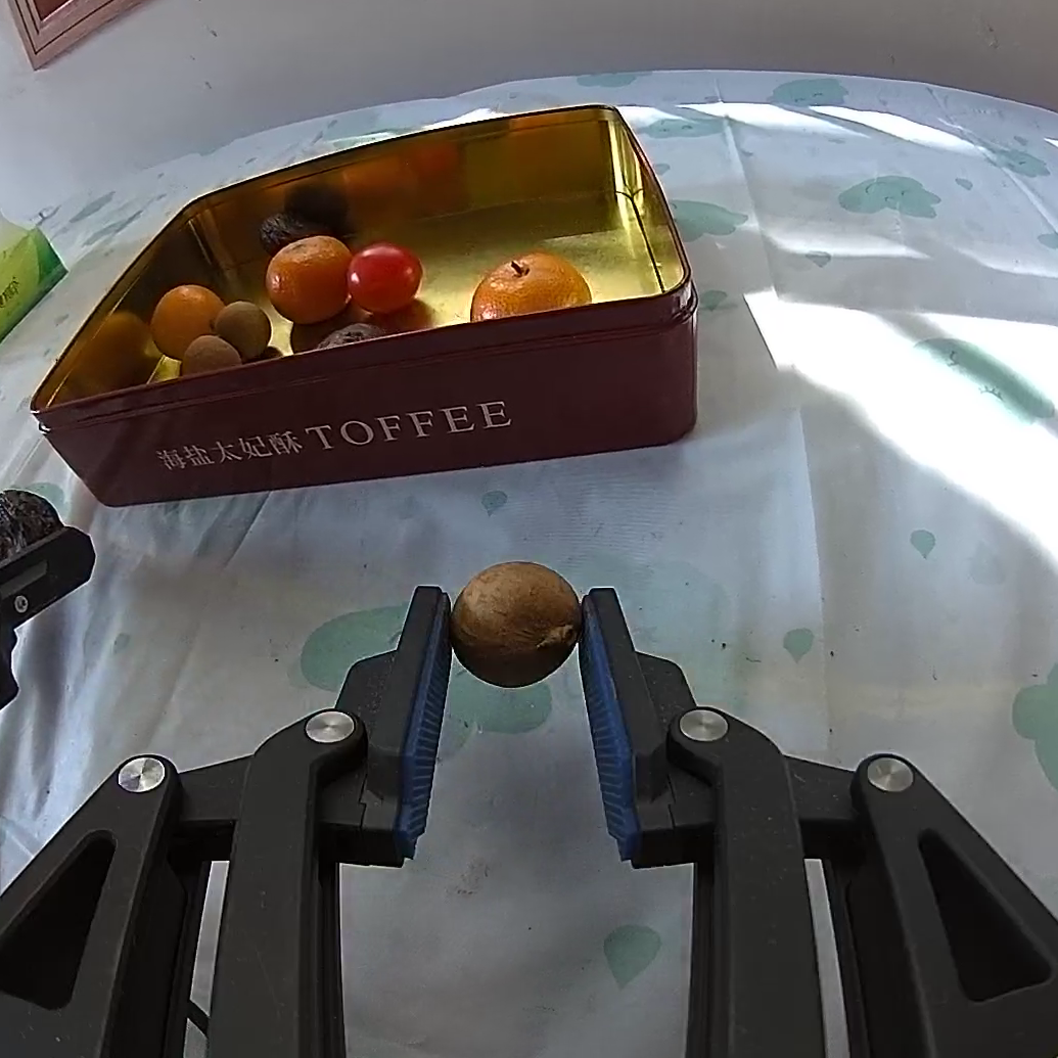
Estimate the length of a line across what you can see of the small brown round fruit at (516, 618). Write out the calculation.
Physical size ≈ 2.3 cm
Opposite edges: (516, 562), (516, 686)
Apparent size = 686 - 562 = 124 px
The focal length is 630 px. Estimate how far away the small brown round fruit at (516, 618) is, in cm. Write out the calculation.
Distance = focal length · physical size / apparent size = 630 · 2.3 / 124 = 11.7 cm
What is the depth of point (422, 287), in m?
0.27
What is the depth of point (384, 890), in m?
0.11
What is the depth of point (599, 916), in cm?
10.0
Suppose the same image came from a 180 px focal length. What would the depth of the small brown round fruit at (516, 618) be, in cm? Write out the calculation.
Distance = focal length · physical size / apparent size = 180 · 2.3 / 124 = 3.3 cm
